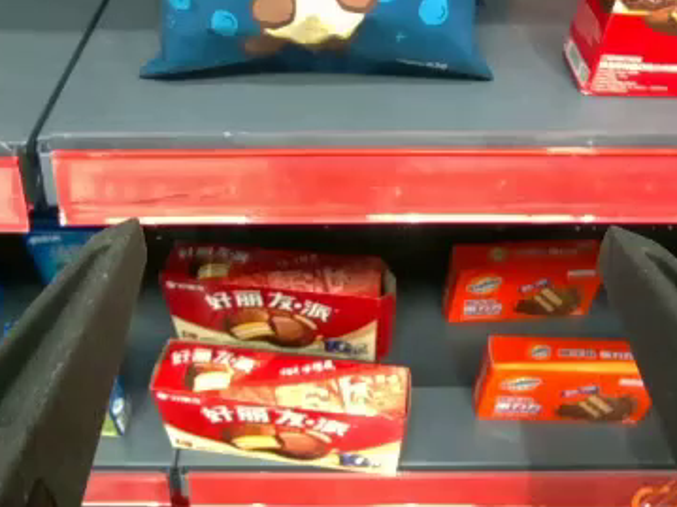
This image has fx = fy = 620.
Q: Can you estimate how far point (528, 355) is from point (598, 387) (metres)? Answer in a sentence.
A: Measured point to point, point (598, 387) and point (528, 355) are 0.081 metres apart.
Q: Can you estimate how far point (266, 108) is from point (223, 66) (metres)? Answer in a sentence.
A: Measured point to point, point (223, 66) and point (266, 108) are 0.040 metres apart.
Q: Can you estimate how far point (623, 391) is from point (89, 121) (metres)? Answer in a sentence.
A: Measured point to point, point (89, 121) and point (623, 391) are 0.556 metres apart.
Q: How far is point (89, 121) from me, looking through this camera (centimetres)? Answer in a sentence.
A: Point (89, 121) appears at a camera distance of 33.5 centimetres.
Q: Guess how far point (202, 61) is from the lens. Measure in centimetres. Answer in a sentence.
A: The distance between the lens and point (202, 61) is 35.0 centimetres.
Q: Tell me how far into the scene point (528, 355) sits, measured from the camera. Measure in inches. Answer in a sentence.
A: Point (528, 355) is at a depth of 24.0 inches.
